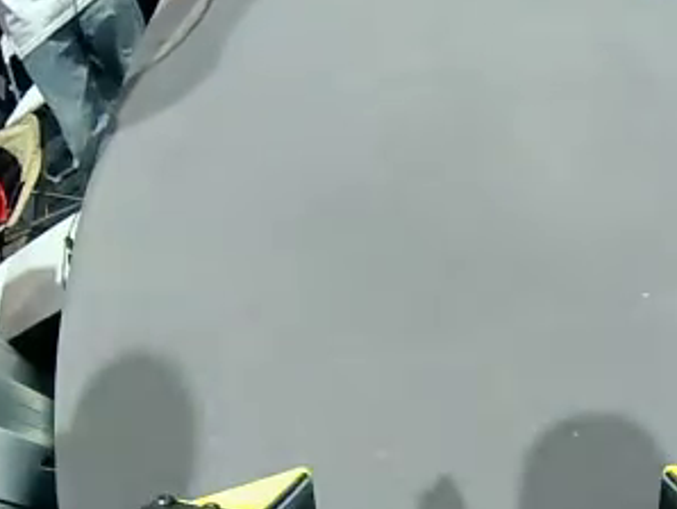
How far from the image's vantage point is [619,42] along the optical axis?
0.336m

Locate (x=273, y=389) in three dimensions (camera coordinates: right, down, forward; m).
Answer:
(-0.039, 0.075, 0.267)

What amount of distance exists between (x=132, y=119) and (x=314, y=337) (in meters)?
0.377

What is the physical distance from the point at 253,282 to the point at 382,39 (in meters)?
0.260

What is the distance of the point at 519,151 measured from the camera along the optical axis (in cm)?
30.0

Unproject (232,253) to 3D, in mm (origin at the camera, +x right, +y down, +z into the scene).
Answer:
(-75, -2, 333)

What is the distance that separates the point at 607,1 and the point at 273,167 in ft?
1.156

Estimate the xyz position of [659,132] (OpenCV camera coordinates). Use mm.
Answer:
(215, -92, 273)

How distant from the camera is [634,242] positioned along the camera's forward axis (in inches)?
9.39

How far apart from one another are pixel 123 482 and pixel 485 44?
1.419ft

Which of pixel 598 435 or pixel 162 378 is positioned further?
pixel 162 378

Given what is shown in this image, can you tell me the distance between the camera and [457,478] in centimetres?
20.8

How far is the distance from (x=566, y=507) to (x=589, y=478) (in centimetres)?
1.8

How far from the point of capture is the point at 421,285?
0.270m

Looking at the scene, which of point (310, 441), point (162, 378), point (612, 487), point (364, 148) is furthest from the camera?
point (364, 148)

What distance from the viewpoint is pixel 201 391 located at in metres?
0.284

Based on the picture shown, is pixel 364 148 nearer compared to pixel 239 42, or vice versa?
pixel 364 148

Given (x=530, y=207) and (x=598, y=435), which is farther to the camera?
(x=530, y=207)

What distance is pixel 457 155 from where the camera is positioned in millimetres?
314

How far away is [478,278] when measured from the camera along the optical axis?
26.1cm

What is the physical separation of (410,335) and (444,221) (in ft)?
0.249

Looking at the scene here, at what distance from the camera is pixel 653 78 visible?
30.3cm

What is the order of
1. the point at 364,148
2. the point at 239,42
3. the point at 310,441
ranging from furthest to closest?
1. the point at 239,42
2. the point at 364,148
3. the point at 310,441
